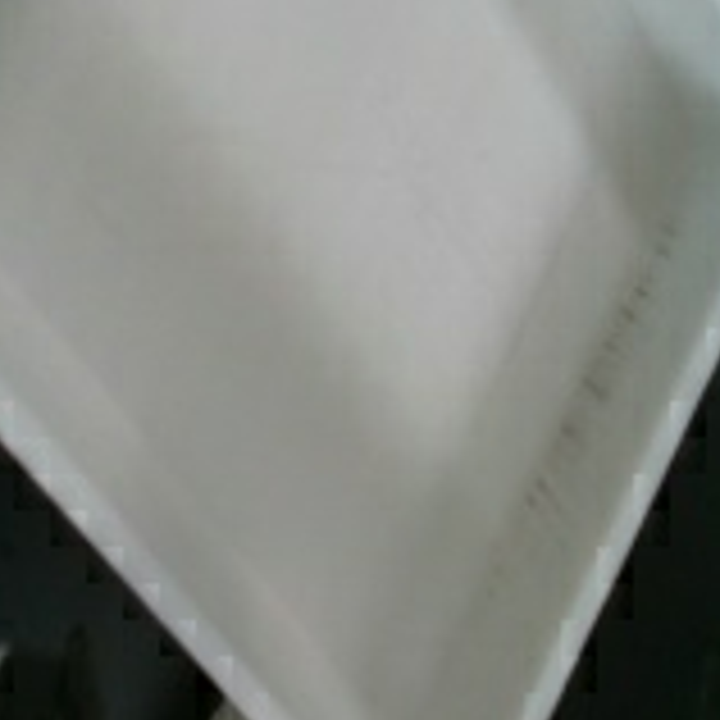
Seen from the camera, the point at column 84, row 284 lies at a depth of 128 millimetres.
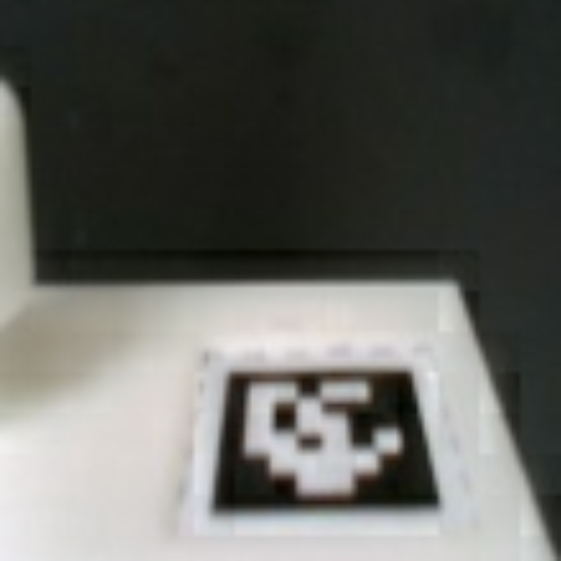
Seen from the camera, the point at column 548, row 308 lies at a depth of 152 millimetres.
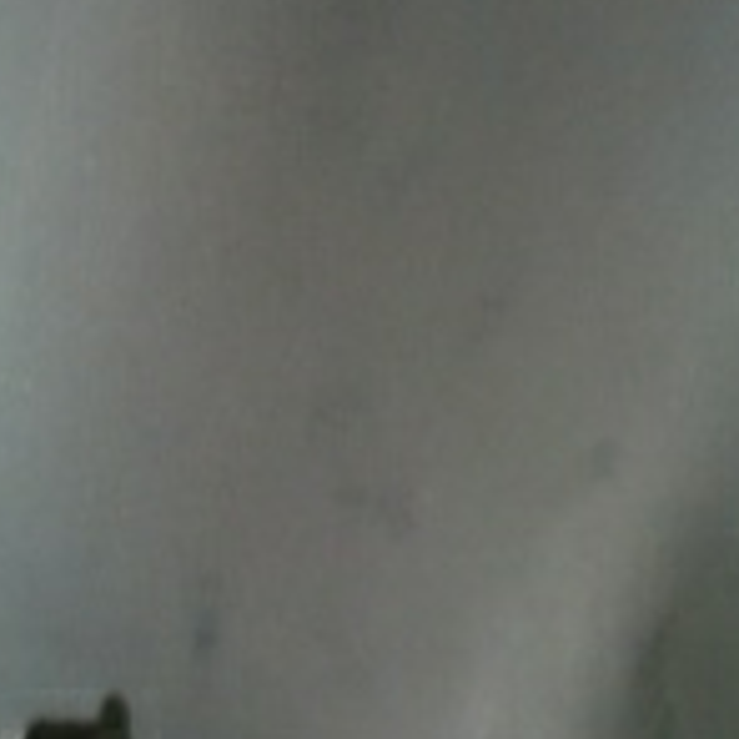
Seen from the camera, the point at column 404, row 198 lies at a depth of 150 millimetres.
